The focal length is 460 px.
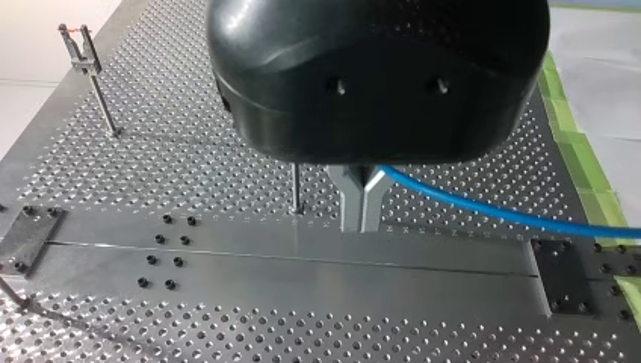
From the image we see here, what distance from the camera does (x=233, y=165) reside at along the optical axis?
0.643 m

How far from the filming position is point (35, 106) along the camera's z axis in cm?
182.8

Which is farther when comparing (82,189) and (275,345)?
(82,189)

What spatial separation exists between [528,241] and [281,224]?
305 millimetres

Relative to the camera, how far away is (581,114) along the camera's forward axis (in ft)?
2.453

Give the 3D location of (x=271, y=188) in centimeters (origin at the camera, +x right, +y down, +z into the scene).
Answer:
(-7.1, -0.4, 61.6)

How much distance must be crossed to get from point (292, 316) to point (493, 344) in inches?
8.29

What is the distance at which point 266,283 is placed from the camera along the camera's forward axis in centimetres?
51.8

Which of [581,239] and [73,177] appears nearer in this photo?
[581,239]

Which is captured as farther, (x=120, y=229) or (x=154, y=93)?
(x=154, y=93)

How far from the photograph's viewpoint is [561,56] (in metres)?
0.870

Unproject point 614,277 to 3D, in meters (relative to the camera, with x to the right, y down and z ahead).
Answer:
(0.337, 0.100, 0.535)

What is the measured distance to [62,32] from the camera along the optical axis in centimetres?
56.0

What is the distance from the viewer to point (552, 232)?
0.580 meters

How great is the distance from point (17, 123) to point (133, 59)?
1.269m

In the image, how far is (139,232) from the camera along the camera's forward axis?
560 millimetres

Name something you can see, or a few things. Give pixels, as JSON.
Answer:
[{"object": "blue cable", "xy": [484, 212]}]

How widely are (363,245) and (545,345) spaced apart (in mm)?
218
